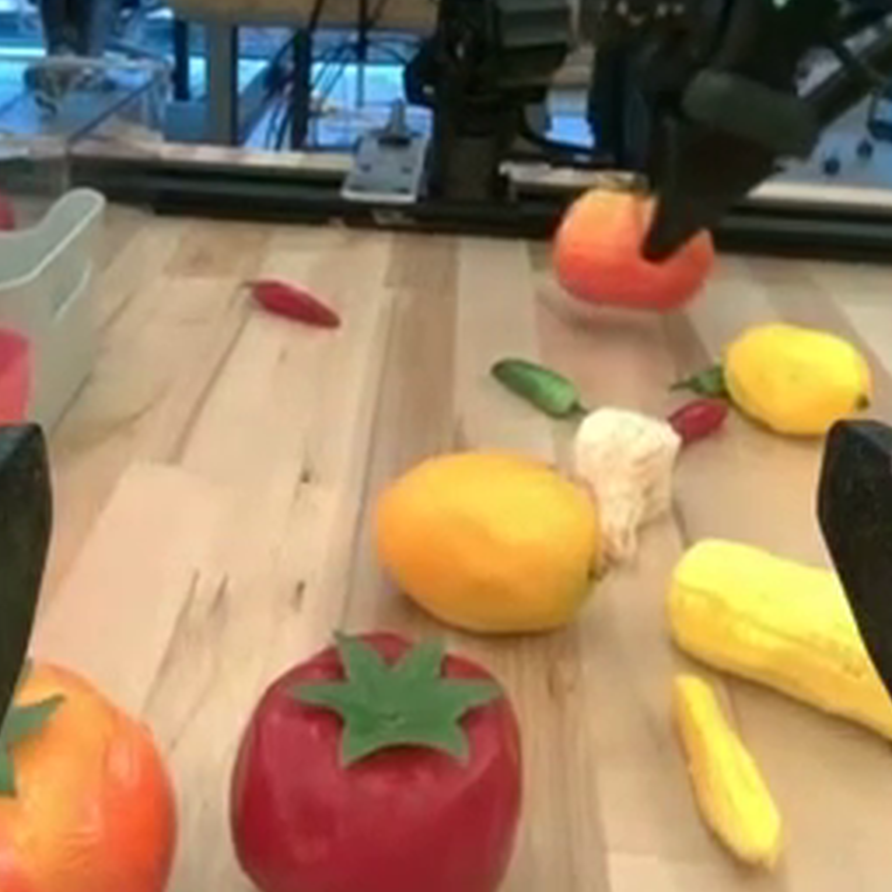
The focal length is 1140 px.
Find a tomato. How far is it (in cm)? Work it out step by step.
Location: (379, 757)
Edges: (236, 767), (519, 767)
Size in pixels = 519 - 236 = 283 px
Actual size ≈ 6.2 cm
Depth = focal length * actual size / size in pixels = 1140 * 6.2 / 283 = 25.0 cm
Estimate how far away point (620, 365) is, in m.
0.572
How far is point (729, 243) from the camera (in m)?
0.738
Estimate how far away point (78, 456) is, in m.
0.468
